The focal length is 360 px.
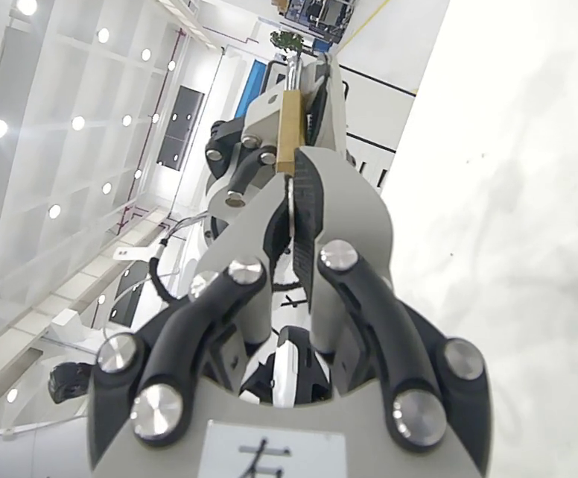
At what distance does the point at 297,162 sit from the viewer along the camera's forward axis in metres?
0.12

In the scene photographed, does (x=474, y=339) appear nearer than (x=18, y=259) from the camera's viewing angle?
Yes

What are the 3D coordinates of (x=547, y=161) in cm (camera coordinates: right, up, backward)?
(19.4, 5.7, -25.8)

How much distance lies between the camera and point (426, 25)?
2.52m

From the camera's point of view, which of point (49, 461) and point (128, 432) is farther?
point (49, 461)

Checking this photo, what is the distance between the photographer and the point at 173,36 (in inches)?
240.21

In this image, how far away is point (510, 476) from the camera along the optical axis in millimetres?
241

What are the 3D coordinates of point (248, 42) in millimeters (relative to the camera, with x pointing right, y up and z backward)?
(-693, 3678, -6149)

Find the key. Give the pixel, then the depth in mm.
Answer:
(290,198), 116 mm

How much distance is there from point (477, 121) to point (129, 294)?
6748 millimetres

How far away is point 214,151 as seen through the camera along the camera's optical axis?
184mm

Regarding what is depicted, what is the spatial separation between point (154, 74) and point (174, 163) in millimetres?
1701

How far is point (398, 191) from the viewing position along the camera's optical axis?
51.4 cm

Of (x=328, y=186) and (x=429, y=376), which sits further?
(x=328, y=186)

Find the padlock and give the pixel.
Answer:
(288, 131)

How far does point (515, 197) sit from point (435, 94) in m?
0.24

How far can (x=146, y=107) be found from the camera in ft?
20.62

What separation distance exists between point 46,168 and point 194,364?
5714mm

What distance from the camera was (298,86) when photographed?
0.14 meters
